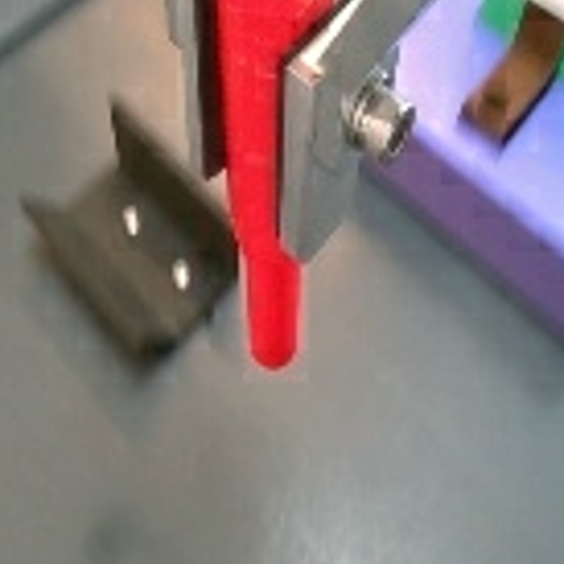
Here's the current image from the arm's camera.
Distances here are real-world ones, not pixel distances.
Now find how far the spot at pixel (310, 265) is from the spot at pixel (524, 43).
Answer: 18.0 cm
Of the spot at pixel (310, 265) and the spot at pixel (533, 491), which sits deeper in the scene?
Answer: the spot at pixel (310, 265)
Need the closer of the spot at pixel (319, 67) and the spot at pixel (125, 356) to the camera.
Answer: the spot at pixel (319, 67)
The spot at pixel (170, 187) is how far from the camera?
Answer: 42.6 cm
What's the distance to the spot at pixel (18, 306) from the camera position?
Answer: 41.5 cm
